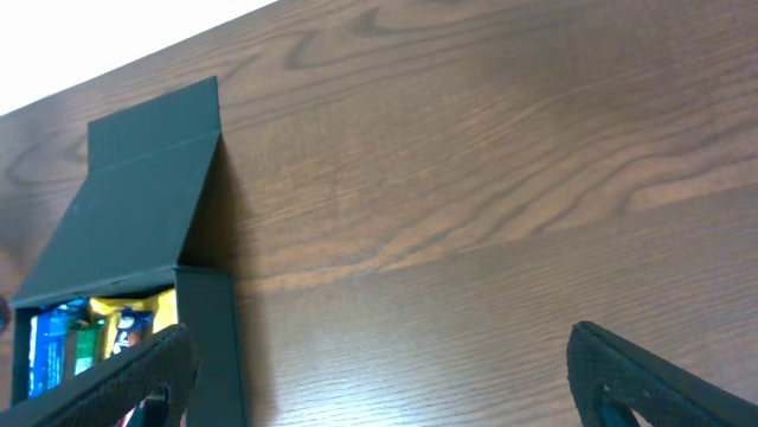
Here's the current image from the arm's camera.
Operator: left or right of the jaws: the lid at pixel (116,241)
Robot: left
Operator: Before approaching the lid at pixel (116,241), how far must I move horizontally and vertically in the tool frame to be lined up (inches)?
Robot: left by 10.3, down by 4.5
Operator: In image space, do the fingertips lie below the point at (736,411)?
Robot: no
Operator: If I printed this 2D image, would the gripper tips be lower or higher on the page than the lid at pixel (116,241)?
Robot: lower
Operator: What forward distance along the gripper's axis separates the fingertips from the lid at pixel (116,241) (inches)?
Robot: 10.3
